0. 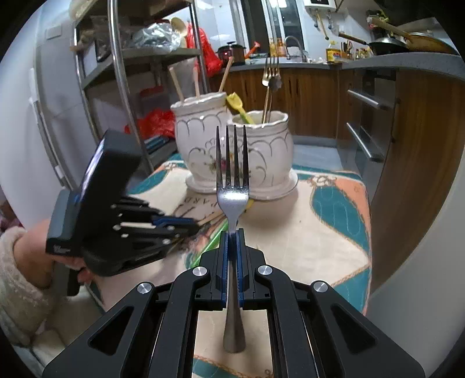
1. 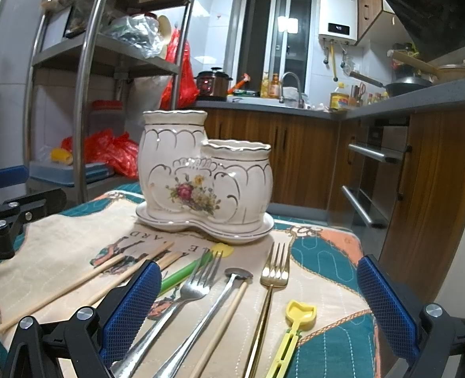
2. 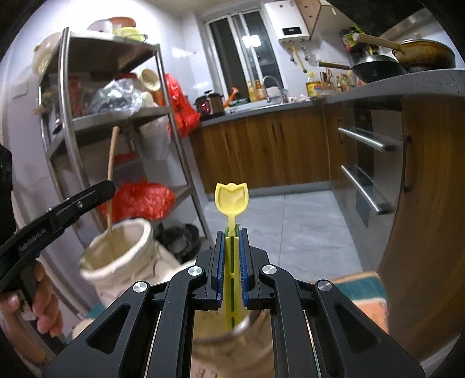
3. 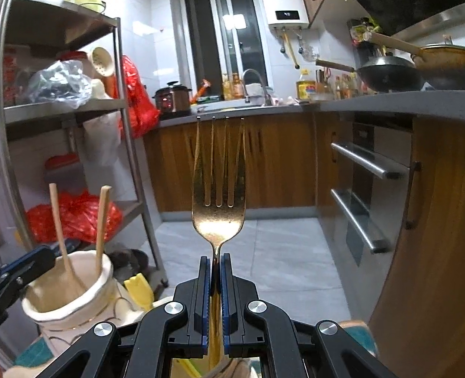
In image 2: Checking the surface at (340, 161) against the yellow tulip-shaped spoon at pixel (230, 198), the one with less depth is the yellow tulip-shaped spoon at pixel (230, 198).
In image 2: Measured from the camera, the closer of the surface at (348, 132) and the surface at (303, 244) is the surface at (348, 132).
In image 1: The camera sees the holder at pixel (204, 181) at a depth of 26.5 centimetres.
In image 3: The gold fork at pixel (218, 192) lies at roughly 14.2 centimetres from the camera.
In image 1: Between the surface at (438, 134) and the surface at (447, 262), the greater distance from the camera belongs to the surface at (438, 134).
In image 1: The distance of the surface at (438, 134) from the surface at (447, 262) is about 26.5 centimetres.
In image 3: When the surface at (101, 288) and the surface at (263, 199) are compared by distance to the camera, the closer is the surface at (101, 288).
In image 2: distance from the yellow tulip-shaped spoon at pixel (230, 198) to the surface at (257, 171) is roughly 144.9 centimetres
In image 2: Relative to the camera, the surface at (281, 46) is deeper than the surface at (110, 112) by 96.7 centimetres.
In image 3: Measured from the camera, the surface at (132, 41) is 140.0 centimetres away.
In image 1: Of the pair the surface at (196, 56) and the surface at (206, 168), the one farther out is the surface at (196, 56).
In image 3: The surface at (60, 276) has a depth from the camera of 14.0 centimetres.
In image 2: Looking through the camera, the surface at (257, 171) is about 155.3 centimetres away.
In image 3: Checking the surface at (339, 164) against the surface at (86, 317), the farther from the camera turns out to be the surface at (339, 164).
